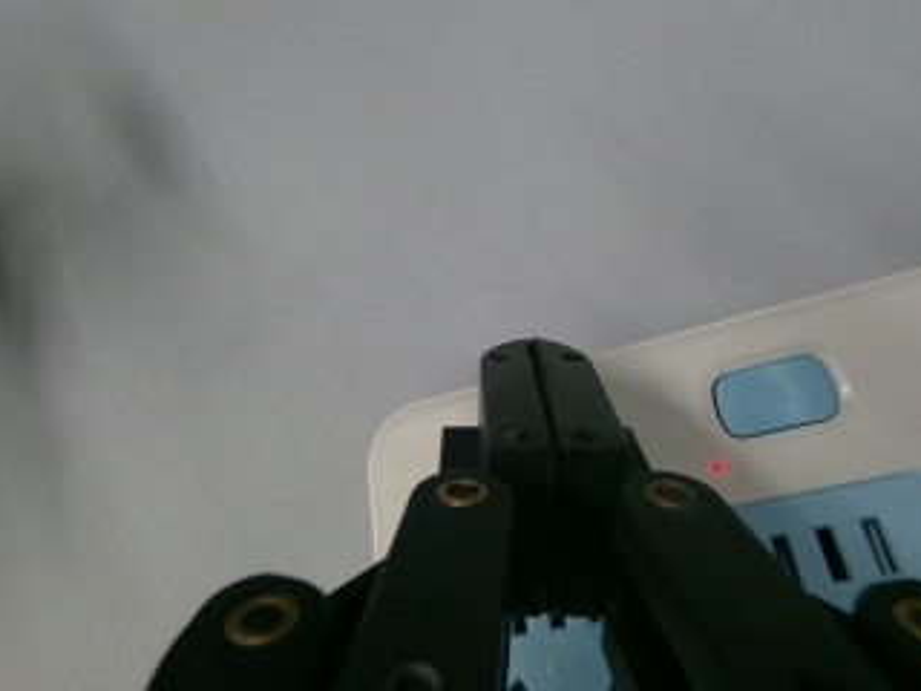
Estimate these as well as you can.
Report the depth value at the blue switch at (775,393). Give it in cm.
10.0 centimetres or so.
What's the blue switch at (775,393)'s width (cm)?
I'd say 1.1 centimetres.
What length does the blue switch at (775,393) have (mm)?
18 millimetres end to end.
